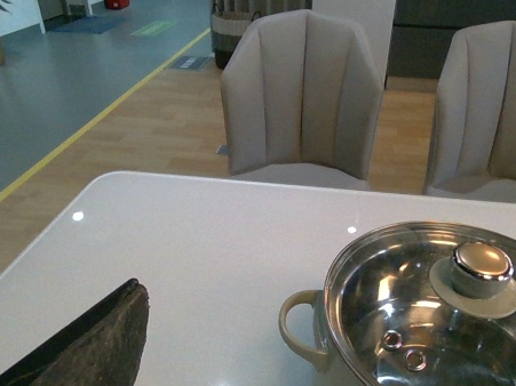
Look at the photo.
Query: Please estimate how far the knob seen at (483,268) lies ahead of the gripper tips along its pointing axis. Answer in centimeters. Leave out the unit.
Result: 19.2
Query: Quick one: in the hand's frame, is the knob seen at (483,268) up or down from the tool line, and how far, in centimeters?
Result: down: 14.5
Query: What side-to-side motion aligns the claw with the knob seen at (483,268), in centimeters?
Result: right: 13.6
